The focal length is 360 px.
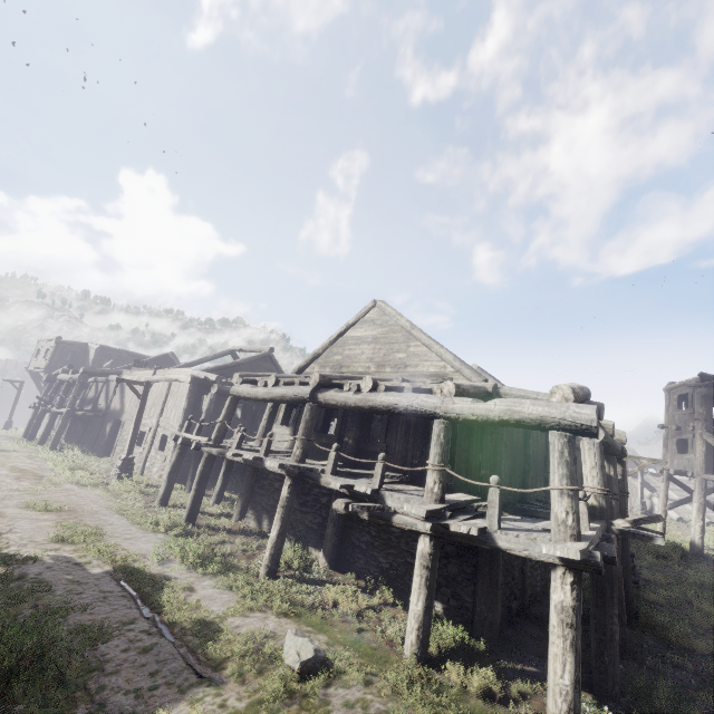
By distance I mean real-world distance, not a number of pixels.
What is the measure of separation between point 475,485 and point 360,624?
4.10 m

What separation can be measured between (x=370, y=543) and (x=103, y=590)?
6.40 meters

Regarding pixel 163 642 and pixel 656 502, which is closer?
pixel 163 642

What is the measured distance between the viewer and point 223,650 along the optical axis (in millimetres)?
5824

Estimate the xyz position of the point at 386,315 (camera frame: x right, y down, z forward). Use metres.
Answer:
(1.08, -1.53, 13.04)

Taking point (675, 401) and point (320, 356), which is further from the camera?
point (675, 401)

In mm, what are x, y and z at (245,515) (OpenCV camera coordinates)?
(-4290, 6144, 13797)

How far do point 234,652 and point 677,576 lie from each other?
18027 millimetres

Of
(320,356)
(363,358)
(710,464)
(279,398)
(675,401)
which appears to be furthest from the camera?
(675,401)

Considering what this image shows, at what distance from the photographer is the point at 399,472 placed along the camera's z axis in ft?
34.7

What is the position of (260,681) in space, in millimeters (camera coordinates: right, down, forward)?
(-1448, 4862, 5355)

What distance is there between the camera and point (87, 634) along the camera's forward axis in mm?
5543

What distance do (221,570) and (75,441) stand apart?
23714mm

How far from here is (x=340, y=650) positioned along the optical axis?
6.40 m

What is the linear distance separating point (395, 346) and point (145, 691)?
9927 millimetres

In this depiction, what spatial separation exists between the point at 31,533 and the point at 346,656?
8.74m

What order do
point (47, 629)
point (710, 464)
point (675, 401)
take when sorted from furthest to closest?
point (675, 401), point (710, 464), point (47, 629)

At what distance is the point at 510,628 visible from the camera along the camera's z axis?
28.2 feet

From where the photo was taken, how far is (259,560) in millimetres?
10023

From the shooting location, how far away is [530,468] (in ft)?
35.0

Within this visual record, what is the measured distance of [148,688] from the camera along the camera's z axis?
488 centimetres

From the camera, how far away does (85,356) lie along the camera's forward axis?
3266 centimetres

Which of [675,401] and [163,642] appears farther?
[675,401]
